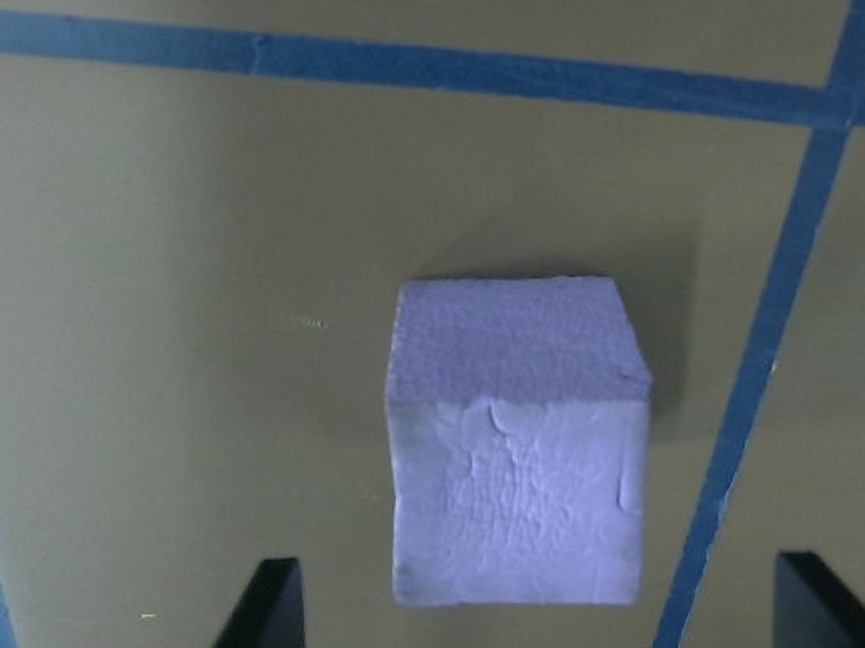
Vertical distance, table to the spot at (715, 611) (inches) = 0.0
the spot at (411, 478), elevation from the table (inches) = 2.4
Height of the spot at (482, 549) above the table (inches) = 2.5
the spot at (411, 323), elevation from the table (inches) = 1.0
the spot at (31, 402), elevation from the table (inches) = 0.0
